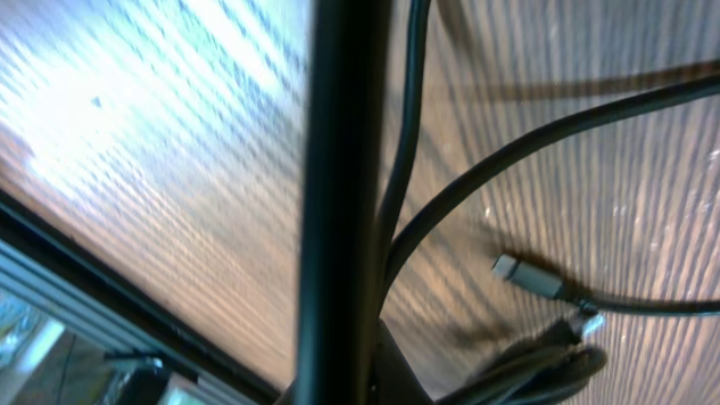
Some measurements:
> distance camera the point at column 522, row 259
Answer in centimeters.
15 cm from the camera.
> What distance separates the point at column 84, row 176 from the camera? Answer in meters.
The point at column 84, row 176 sits about 0.16 m away.
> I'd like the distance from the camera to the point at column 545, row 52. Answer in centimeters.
That's 9 cm.
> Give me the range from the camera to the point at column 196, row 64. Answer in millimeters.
It's roughly 112 mm from the lens.
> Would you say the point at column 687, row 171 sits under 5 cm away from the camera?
No
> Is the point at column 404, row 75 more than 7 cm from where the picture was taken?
Yes
